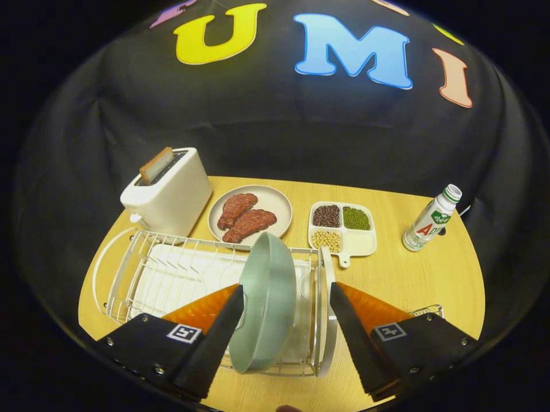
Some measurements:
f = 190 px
Q1. Distance of the white toaster at (170, 191) from the lens? In metres, please.
A1. 0.342

Q2. Depth estimate for the small bottle at (431, 220), please. In metres, please.
A2. 0.274

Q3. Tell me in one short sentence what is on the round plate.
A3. Two pieces of brown meat are on the round plate.

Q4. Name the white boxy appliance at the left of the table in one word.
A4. Toaster

Q5. The wooden table at (411, 274) — depth? In metres, please.
A5. 0.302

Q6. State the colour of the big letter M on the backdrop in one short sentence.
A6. The letter M is light blue.

